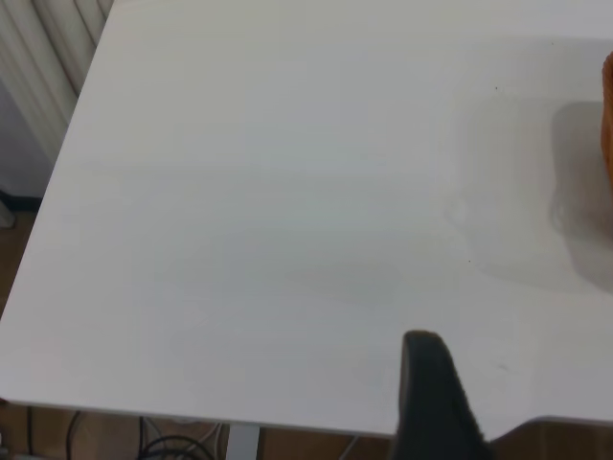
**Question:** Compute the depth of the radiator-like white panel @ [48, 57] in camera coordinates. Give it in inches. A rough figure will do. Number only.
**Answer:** 30

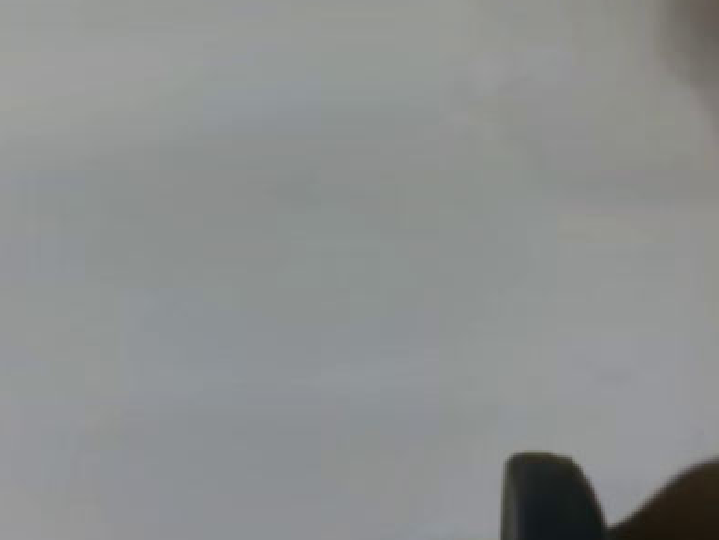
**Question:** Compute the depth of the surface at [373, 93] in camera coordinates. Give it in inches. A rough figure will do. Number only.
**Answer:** 20

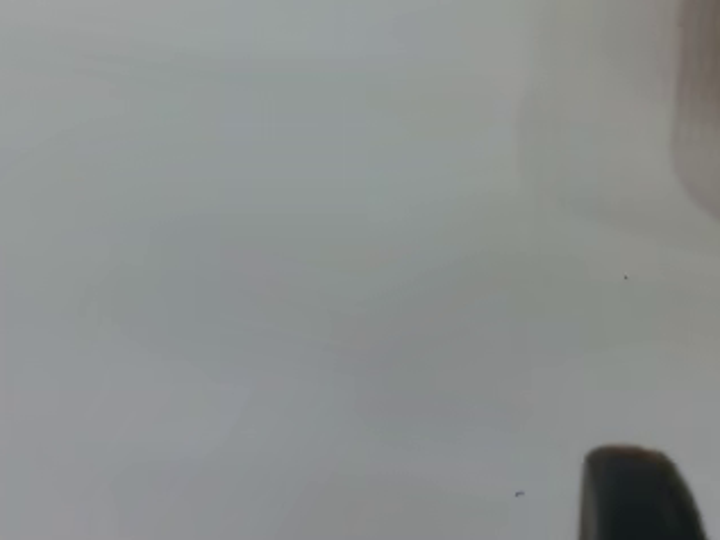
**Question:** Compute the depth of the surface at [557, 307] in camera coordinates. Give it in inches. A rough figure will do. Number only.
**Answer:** 19

